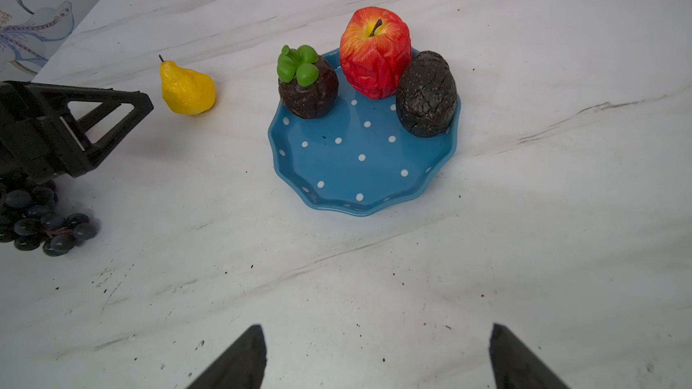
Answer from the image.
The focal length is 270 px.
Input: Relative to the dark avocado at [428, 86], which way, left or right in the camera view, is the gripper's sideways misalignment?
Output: left
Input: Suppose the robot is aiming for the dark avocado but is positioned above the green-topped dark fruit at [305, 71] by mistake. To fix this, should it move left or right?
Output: right
